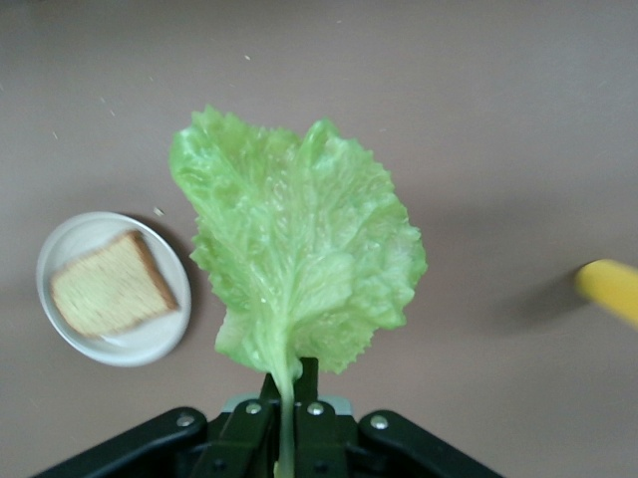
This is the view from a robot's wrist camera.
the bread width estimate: 10.6 cm
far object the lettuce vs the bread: the bread
